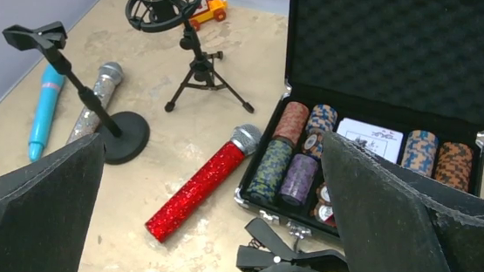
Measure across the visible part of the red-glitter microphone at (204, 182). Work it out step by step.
True size ~ 22.6 cm
Edges: (154, 236), (256, 127)
Apparent size = sqrt((256 - 154)**2 + (236 - 127)**2) = 149 px
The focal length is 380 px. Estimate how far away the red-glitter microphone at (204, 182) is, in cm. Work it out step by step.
Distance = focal length * true size / apparent size = 380 * 22.6 / 149 = 57.6 cm
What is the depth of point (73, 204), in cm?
11.5
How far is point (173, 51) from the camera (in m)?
0.829
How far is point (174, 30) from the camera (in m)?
0.869
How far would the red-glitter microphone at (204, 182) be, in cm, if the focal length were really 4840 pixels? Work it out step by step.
Distance = focal length * true size / apparent size = 4840 * 22.6 / 149 = 734.1 cm
